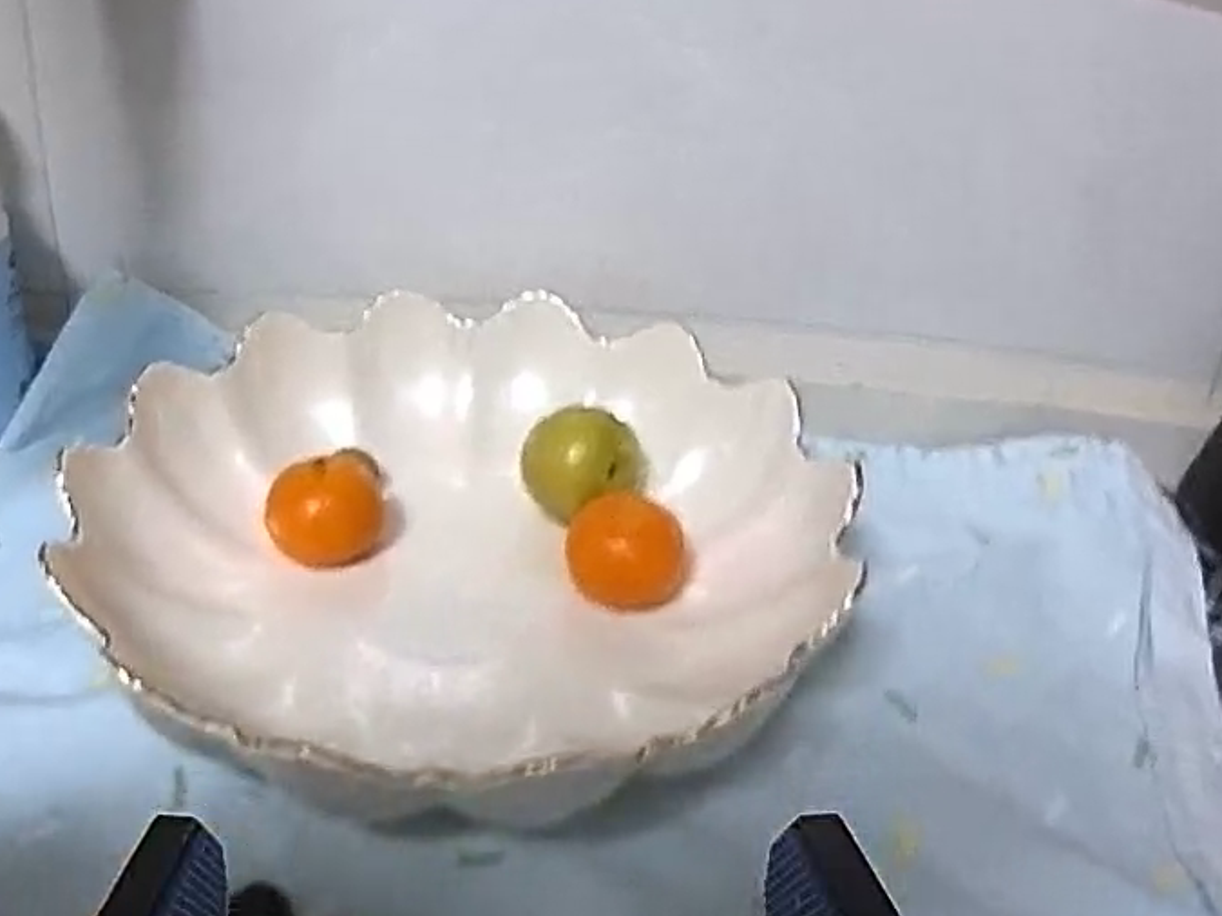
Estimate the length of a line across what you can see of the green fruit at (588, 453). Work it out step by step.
Physical size ≈ 4.9 cm
Edge pixels: (524, 487), (632, 430)
Size in pixels = √((632 − 524)² + (487 − 430)²) = 122 px
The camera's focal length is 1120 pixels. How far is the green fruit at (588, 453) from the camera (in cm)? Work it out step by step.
Depth = focal length × physical size / size in pixels = 1120 × 4.9 / 122 = 45.0 cm
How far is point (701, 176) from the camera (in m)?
0.47
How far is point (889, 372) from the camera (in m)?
0.51
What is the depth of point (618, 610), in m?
0.42
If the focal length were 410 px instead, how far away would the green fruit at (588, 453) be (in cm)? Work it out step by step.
Depth = focal length × physical size / size in pixels = 410 × 4.9 / 122 = 16.5 cm
